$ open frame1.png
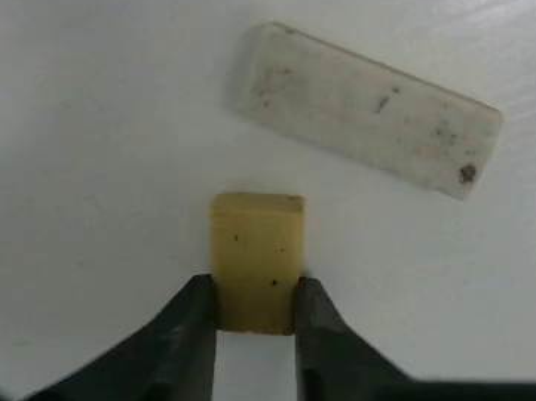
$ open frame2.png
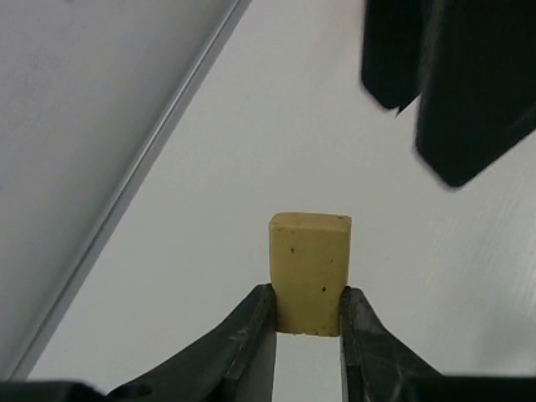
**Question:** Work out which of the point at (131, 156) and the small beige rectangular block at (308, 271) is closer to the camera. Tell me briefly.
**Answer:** the small beige rectangular block at (308, 271)

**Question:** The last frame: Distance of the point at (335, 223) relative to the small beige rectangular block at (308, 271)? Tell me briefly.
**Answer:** Just about 1.4 centimeters.

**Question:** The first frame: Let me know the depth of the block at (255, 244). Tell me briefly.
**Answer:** About 13.2 centimeters.

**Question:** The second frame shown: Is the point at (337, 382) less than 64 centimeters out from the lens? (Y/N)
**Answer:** Y

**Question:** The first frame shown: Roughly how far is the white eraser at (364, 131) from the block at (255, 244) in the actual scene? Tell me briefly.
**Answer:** Looks like 3.5 centimeters.

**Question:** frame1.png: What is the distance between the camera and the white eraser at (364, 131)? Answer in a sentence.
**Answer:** Its depth is about 12.3 centimeters.

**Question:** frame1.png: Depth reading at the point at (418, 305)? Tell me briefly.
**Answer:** About 14.6 centimeters from the camera.

